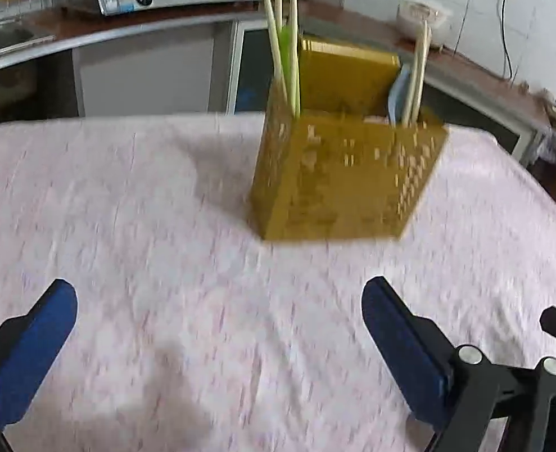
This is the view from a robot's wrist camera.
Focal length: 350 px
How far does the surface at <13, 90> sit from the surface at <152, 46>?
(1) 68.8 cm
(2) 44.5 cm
(2) 44.5 cm
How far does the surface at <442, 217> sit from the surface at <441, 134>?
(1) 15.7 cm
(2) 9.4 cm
(1) 15.7 cm
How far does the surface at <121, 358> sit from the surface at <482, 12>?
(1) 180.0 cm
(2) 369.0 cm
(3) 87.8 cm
(1) 180.0 cm
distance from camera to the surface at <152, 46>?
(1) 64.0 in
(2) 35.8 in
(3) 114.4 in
(2) 35.8 in
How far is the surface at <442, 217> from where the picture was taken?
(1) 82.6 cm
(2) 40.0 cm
(2) 40.0 cm
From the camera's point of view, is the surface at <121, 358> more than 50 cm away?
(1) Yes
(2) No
(2) No
